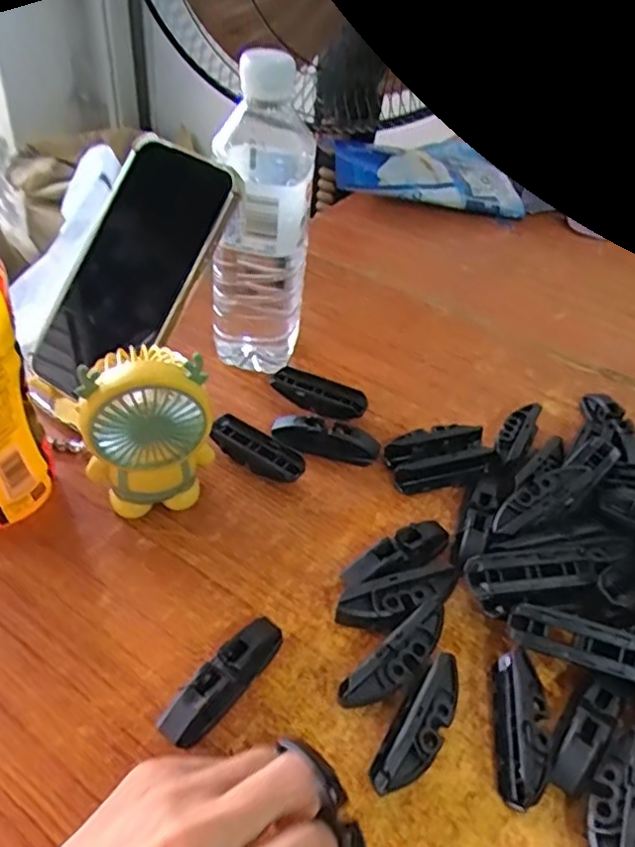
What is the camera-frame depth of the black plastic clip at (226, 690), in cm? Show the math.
Opposite edges: (272, 622), (169, 742)
True span across the view ≈ 7.7 cm
Span in pixels = √((272 - 169)² + (742 - 622)²) = 158 px
Focal length ≈ 650 px
Depth = focal length · true span / span in pixels = 650 · 7.7 / 158 = 31.7 cm
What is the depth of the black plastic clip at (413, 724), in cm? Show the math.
Opposite edges: (453, 656), (382, 795)
True span across the view ≈ 7.3 cm
Span in pixels = √((453 - 382)² + (795 - 656)²) = 156 px
Depth = focal length · true span / span in pixels = 650 · 7.3 / 156 = 30.4 cm
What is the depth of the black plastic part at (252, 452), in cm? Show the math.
Opposite edges: (213, 423), (300, 477)
True span across the view ≈ 6.7 cm
Span in pixels = √((300 - 213)² + (477 - 423)²) = 102 px
Depth = focal length · true span / span in pixels = 650 · 6.7 / 102 = 42.7 cm
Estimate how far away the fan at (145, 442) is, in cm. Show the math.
Opposite edges: (142, 346), (142, 517)
True span across the view ≈ 9.6 cm
Span in pixels = 517 - 346 = 171 px
Depth = focal length · true span / span in pixels = 650 · 9.6 / 171 = 36.5 cm
